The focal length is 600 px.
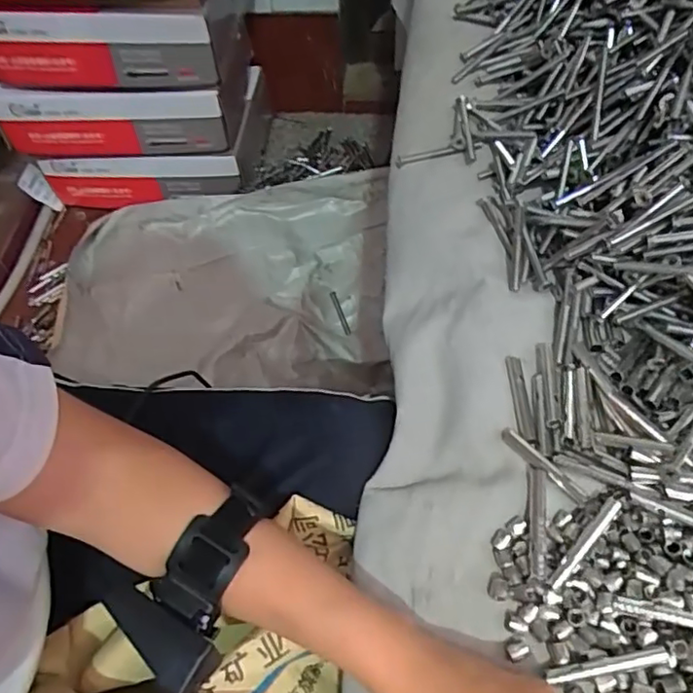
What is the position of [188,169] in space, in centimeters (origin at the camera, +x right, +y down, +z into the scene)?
(-28.8, -32.1, 110.8)

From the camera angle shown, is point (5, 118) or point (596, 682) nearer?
point (596, 682)

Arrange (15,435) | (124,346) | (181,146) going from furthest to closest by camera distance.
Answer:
(181,146)
(124,346)
(15,435)

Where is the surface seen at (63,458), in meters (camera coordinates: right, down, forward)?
(-0.145, 0.058, 0.309)

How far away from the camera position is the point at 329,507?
1.343ft

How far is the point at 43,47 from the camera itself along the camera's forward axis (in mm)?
910

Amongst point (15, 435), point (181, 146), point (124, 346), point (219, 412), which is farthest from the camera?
point (181, 146)

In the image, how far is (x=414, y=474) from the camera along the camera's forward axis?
1.327ft

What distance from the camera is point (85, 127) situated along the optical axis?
1.023 m

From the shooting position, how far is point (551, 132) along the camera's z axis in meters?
0.562

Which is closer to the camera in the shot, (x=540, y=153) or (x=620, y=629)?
(x=620, y=629)

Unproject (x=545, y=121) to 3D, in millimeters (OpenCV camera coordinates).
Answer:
(186, -210, 567)

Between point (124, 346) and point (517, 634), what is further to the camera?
point (124, 346)

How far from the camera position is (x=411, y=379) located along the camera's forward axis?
0.439 metres

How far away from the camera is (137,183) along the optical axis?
3.701ft

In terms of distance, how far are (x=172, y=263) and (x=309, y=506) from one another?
678mm

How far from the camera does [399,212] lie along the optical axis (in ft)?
1.903

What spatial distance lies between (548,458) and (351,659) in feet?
0.592

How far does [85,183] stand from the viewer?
114.6cm

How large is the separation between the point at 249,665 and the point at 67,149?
0.988 metres

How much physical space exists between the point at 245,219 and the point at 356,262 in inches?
8.05

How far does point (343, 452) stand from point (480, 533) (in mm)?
104

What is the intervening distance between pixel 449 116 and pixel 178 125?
23.17 inches
